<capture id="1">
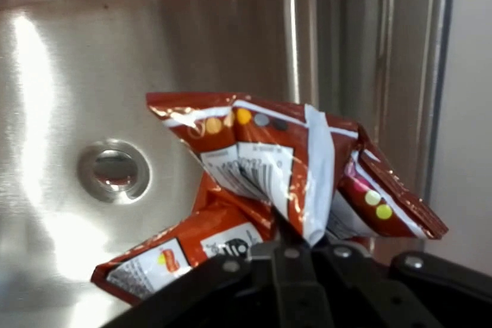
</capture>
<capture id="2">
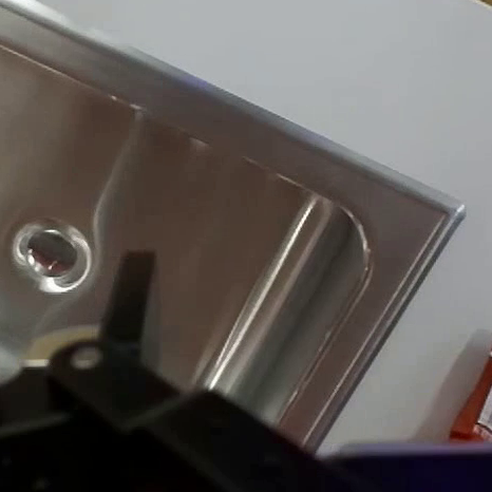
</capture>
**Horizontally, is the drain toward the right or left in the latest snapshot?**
Left

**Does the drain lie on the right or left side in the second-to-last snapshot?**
Left

